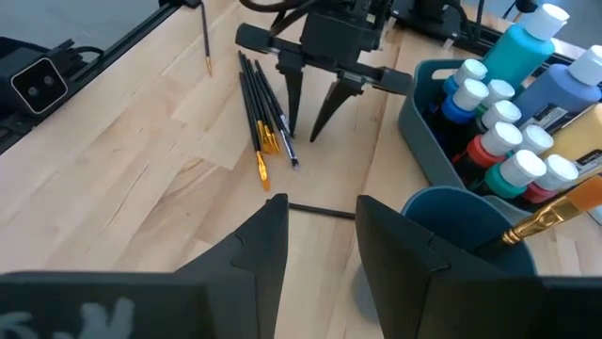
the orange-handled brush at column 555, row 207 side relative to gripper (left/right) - Right
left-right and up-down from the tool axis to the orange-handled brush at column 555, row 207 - Right: 0.13m, then down: 0.02m
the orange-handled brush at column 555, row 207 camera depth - 0.16m
